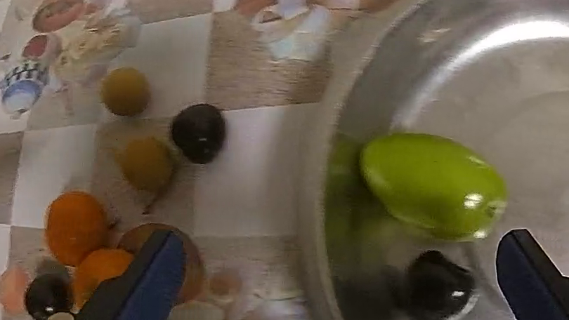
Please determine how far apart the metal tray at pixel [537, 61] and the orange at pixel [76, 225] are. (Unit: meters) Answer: around 0.231 m
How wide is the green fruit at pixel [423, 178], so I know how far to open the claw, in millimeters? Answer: around 34 mm
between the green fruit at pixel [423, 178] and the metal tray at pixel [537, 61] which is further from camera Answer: the metal tray
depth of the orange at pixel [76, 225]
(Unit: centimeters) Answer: around 16.5 cm
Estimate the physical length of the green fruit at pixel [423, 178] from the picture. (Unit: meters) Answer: around 0.059 m
